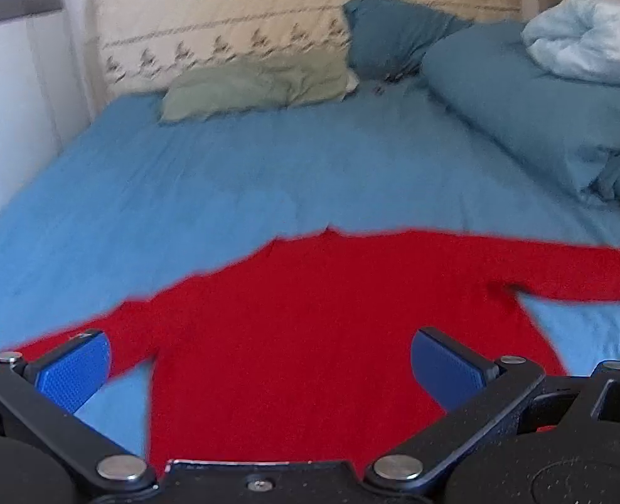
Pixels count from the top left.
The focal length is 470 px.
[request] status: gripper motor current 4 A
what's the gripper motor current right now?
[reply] the gripper motor current is 4 A.
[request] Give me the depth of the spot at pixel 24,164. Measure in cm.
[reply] 128.5 cm
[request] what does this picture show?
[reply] a red long-sleeved top is spread out on a bed with blue bedding, with a gripper's two jaws in front of it.
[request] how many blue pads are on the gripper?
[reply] two
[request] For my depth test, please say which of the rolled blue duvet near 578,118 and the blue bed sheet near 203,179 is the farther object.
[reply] the blue bed sheet
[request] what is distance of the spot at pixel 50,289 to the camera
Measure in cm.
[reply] 65.9 cm
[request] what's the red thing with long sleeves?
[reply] a sweater or long-sleeved top
